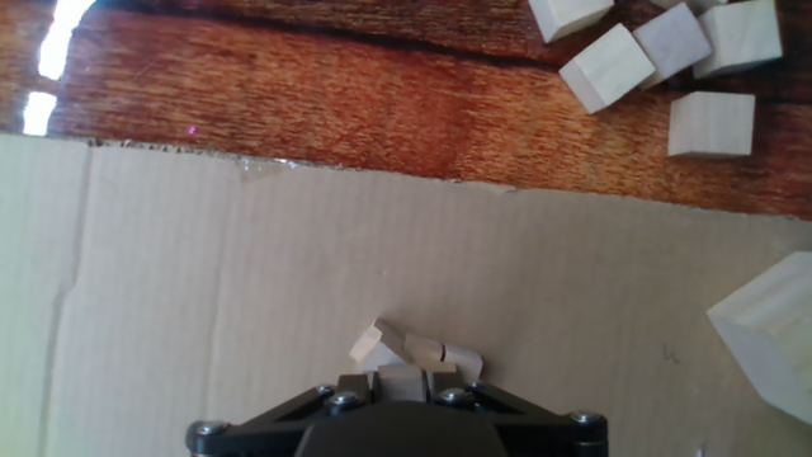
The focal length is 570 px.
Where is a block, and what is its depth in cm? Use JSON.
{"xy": [607, 70], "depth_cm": 29.0}
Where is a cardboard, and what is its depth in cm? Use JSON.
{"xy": [198, 281], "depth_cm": 31.7}
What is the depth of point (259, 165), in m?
0.317
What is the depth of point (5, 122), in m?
0.323
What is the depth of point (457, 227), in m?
0.316
